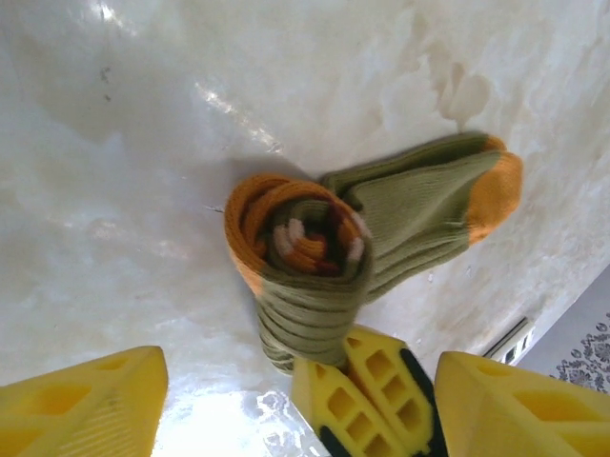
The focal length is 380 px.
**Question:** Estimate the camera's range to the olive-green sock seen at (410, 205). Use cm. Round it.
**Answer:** 18 centimetres.

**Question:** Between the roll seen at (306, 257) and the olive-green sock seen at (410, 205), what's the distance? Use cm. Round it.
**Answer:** 7 centimetres.

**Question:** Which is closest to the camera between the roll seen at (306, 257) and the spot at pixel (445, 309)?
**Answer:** The roll seen at (306, 257).

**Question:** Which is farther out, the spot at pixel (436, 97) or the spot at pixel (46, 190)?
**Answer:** The spot at pixel (436, 97).

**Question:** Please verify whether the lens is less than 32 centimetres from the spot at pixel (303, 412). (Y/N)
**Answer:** Y.

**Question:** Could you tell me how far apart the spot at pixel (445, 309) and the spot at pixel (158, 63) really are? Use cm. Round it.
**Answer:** 29 centimetres.

